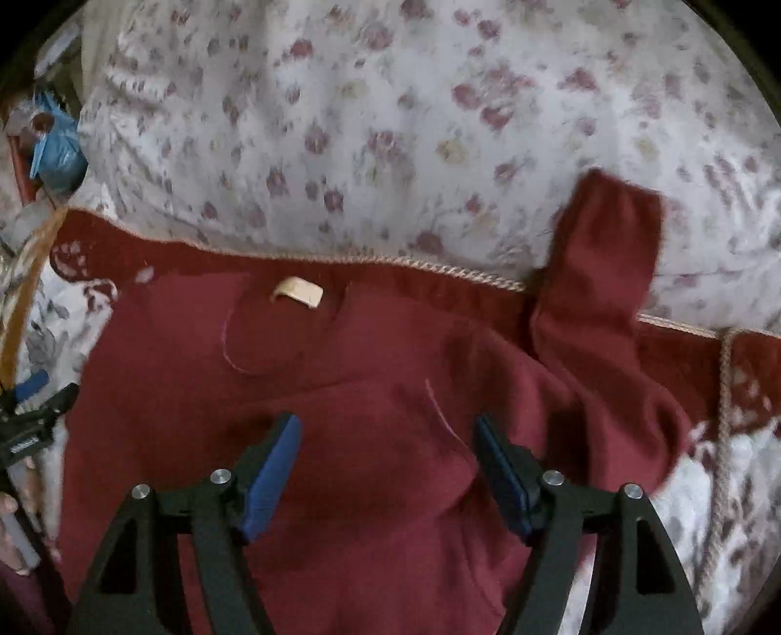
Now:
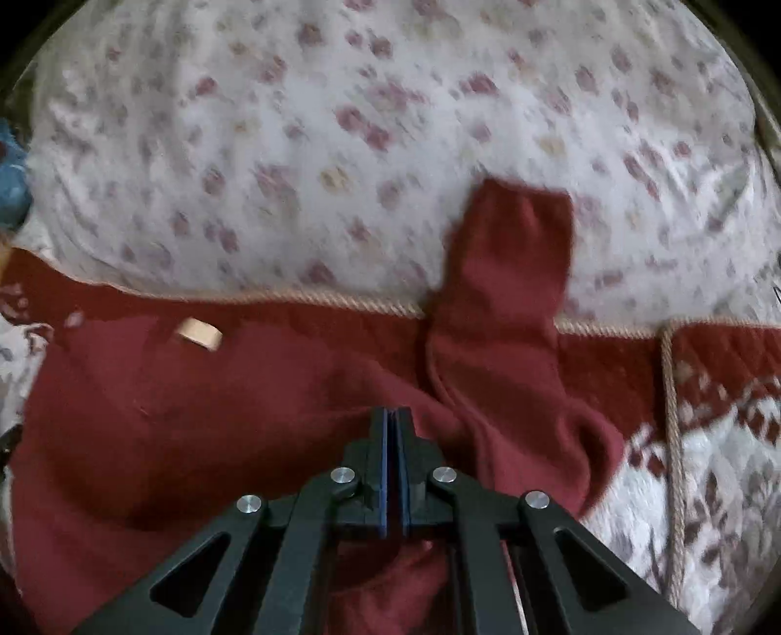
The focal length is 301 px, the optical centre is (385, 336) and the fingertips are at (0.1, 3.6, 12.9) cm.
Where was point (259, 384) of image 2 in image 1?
[372, 345]
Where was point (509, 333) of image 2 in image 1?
[603, 319]
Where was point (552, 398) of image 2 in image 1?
[640, 383]
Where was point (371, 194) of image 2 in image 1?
[487, 170]
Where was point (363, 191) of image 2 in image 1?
[479, 166]
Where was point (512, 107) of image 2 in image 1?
[610, 105]
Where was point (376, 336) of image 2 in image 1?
[482, 306]
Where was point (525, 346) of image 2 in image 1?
[613, 333]
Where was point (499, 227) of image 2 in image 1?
[603, 218]
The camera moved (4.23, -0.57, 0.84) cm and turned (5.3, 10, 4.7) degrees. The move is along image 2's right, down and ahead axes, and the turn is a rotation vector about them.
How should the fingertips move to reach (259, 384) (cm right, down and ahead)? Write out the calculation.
In image 1: (372, 345)
Lens distortion: too large to triangulate
Depth ≈ 18.4 cm
Right of the camera ≈ -8.3 cm
Down from the camera ≈ 3.1 cm
Offset = (right, down, depth) - fingertips = (-8.3, 3.1, 18.4) - (0.1, 3.6, 12.9) = (-8.4, -0.5, 5.5) cm
Between the fingers? no
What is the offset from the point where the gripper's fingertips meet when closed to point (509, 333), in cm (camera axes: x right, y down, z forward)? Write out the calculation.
In image 1: (603, 319)
Lens distortion: too large to triangulate
Depth ≈ 21.8 cm
Right of the camera ≈ 9.6 cm
Down from the camera ≈ -0.2 cm
Offset = (right, down, depth) - fingertips = (9.6, -0.2, 21.8) - (0.1, 3.6, 12.9) = (9.5, -3.8, 8.9) cm
Between the fingers? no
